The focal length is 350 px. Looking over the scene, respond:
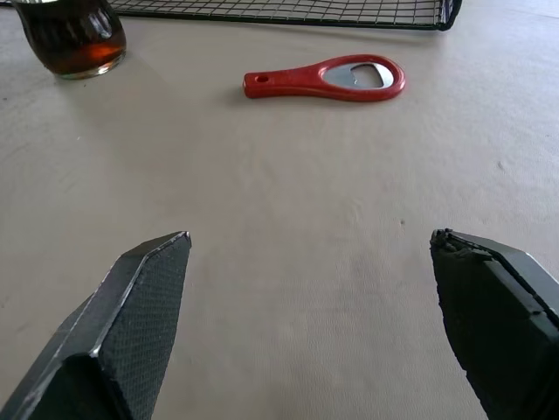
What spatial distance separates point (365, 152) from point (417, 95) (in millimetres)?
58

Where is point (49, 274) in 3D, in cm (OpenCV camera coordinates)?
(-9.1, 2.7, 13.7)

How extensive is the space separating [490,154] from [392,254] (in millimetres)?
77

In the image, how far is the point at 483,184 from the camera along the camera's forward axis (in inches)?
5.86

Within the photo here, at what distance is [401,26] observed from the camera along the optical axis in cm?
24.1

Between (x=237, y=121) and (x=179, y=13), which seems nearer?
(x=237, y=121)

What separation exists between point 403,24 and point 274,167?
0.533 ft

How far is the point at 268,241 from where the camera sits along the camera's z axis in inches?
5.49

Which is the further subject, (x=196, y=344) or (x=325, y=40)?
(x=325, y=40)

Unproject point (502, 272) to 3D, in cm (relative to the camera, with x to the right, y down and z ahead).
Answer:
(4.7, 1.3, 7.0)

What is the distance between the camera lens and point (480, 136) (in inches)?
6.63

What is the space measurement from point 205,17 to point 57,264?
9.03 inches

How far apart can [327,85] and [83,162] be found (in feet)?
0.460

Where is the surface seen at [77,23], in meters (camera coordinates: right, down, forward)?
(-0.121, -0.113, 0.208)

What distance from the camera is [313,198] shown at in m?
0.152

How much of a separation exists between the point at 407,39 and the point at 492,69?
5.9 centimetres

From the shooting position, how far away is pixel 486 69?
20.4 cm

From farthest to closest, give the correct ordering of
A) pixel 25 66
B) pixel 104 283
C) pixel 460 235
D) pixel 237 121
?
pixel 25 66 > pixel 237 121 > pixel 460 235 > pixel 104 283

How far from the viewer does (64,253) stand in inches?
5.66

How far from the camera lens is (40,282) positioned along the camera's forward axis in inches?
5.32

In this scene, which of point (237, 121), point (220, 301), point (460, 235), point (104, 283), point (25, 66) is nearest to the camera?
point (104, 283)

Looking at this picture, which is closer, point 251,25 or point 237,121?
point 237,121

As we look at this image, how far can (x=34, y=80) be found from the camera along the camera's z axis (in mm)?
249
